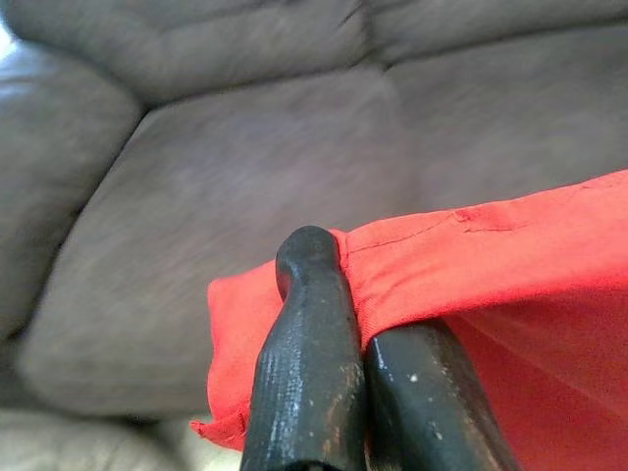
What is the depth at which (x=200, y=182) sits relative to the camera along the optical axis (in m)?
0.519

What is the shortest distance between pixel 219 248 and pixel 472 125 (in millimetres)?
350

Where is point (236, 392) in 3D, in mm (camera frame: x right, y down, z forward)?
(-19, 37, 94)

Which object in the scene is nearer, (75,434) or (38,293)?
(38,293)

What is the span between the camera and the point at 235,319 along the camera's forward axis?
4.36 inches

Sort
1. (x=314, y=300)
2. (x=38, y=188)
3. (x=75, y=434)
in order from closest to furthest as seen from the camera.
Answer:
(x=314, y=300) → (x=38, y=188) → (x=75, y=434)

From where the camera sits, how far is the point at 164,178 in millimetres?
544

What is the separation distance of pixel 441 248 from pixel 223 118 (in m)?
0.608

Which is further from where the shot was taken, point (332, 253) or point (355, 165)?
point (355, 165)

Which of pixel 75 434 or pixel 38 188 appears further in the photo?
pixel 75 434

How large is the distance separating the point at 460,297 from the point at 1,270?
0.535 meters

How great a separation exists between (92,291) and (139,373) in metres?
0.110

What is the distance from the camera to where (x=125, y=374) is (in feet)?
1.498

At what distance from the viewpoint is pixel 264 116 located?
0.601 meters

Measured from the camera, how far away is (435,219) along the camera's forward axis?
85 millimetres

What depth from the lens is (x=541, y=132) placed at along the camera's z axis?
0.465 metres

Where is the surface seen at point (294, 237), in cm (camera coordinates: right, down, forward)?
(-0.5, 0.1, 8.7)

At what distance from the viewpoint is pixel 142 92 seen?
0.731m

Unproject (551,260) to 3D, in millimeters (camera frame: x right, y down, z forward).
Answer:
(39, 4, 66)

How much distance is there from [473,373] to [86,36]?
2.715 ft

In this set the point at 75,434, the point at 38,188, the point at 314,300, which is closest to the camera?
the point at 314,300

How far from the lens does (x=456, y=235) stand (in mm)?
77

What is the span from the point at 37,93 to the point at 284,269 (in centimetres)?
71.7
